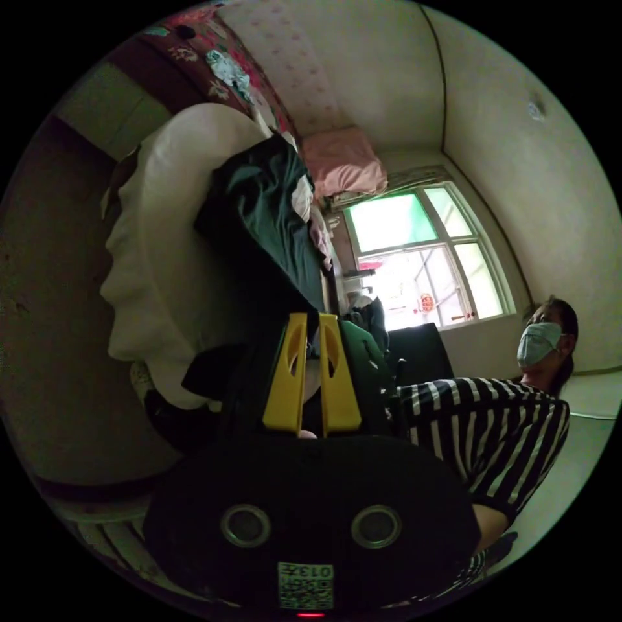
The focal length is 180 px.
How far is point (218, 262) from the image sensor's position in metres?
0.27

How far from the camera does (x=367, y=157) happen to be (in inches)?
62.43

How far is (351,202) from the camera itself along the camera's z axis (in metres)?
2.04

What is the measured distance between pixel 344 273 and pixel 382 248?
0.71 metres

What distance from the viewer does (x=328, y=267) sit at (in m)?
1.07

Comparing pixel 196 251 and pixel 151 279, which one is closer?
pixel 151 279

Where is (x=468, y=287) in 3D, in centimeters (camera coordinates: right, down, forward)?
(178.5, -32.6, 161.9)

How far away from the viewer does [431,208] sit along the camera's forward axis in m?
1.90

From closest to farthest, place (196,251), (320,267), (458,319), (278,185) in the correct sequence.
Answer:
(196,251), (278,185), (320,267), (458,319)

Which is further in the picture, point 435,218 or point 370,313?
point 435,218

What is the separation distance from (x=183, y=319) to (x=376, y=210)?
8.590 ft

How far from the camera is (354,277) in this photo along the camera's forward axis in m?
1.68

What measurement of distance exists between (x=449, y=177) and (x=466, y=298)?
181.7 cm

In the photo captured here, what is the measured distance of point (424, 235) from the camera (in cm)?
191.6

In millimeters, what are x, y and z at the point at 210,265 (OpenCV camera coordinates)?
(-161, -79, 254)

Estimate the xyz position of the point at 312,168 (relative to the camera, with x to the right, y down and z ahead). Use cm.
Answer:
(-0.7, -164.7, 164.9)

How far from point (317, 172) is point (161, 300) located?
2182 millimetres

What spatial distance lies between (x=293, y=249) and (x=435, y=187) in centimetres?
282.7

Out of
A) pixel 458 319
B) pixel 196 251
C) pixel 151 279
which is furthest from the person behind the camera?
pixel 458 319

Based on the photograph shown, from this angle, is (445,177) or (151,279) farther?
(445,177)

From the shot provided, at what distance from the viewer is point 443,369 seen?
1.21 meters

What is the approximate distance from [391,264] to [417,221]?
70.6 cm

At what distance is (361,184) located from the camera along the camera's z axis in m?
1.81
